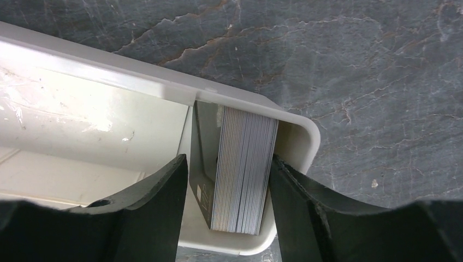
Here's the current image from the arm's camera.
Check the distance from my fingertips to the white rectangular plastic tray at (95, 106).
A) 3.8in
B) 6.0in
A)
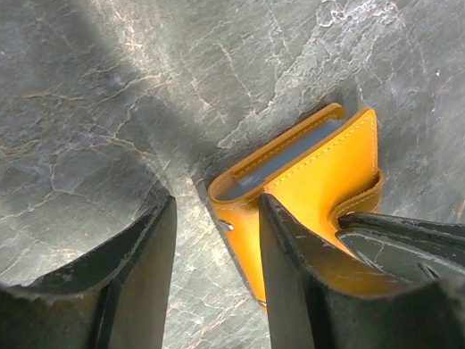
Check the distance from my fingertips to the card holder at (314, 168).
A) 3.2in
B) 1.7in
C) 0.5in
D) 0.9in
B)
